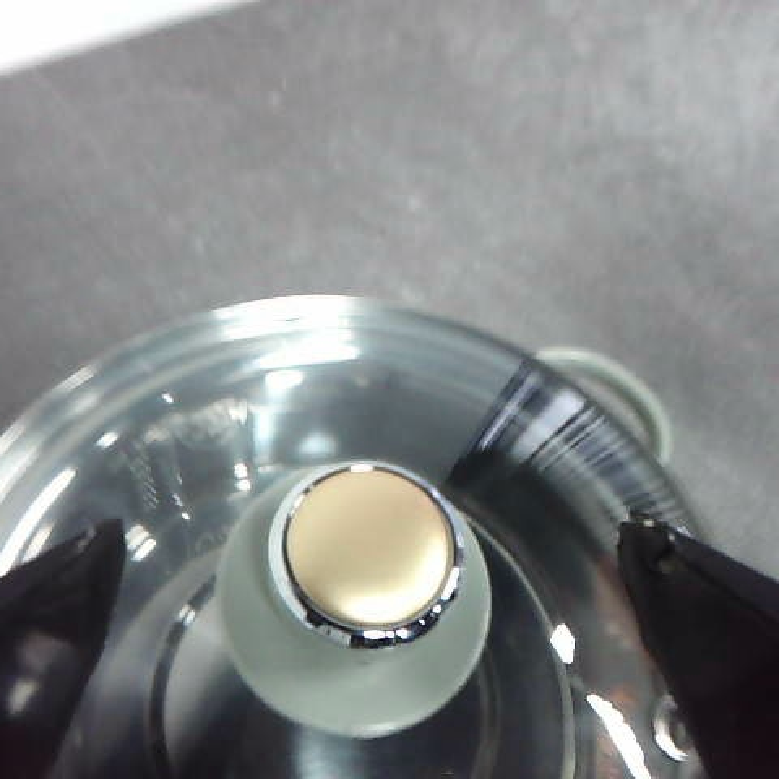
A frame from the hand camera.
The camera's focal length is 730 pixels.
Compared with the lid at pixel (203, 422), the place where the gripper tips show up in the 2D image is lower.
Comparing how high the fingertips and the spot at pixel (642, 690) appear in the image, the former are higher.
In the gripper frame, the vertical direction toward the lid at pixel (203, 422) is down.
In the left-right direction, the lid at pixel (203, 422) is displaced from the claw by 0.06m left.
